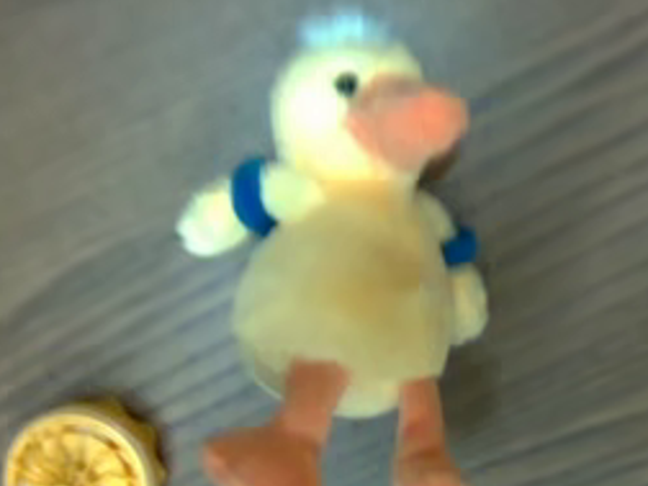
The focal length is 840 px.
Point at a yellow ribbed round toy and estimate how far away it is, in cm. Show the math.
Pixel: (83, 464)
Edge pixels: (6, 478), (163, 478)
Size in the image = 163 - 6 = 157 px
Real size ≈ 5.4 cm
Distance from the camera = focal length · real size / size in the image = 840 · 5.4 / 157 = 28.9 cm
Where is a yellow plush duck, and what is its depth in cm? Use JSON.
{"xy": [363, 291], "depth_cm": 22.2}
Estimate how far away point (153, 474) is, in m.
0.288
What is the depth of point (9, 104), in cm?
28.9
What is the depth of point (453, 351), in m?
0.292
